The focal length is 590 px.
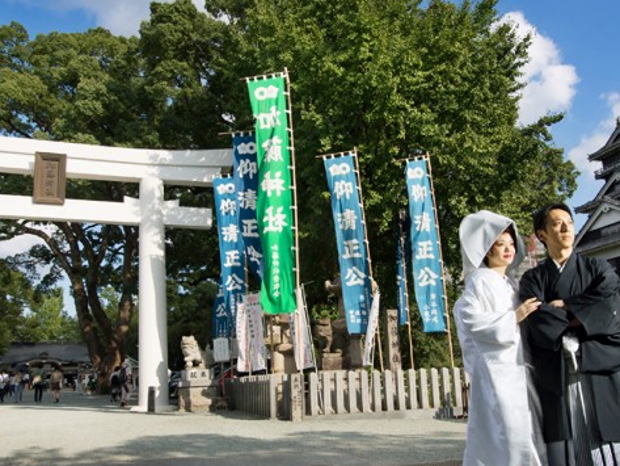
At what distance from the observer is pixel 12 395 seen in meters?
31.8

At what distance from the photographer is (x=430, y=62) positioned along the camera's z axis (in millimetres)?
15322

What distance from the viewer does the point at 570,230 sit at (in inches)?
136

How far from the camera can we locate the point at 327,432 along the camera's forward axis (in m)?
9.27

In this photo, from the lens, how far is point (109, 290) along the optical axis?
52.1m

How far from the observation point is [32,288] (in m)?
29.7

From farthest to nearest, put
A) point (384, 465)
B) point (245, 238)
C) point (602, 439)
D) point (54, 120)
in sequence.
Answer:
point (54, 120), point (245, 238), point (384, 465), point (602, 439)

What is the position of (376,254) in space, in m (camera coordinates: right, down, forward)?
(1.98, 0.62, 17.33)

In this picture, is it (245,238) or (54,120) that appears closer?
(245,238)

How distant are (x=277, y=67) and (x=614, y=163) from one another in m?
27.0

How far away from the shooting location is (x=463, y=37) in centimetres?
1560

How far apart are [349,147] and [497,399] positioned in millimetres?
12639

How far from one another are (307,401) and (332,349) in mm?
3667

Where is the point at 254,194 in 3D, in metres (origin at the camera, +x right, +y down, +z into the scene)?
(-1.38, -0.95, 14.89)

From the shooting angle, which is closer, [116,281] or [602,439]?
[602,439]

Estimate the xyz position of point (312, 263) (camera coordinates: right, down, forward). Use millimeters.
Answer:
(85, 934, 18142)

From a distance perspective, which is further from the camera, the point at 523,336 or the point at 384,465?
the point at 384,465

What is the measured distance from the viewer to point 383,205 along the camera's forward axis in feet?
49.7

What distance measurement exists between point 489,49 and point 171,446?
13896mm

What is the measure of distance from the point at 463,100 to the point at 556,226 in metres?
12.8

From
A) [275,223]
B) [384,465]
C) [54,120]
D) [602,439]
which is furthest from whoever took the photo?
[54,120]

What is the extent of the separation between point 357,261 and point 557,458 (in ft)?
30.4

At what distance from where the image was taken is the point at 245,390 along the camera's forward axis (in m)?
13.6
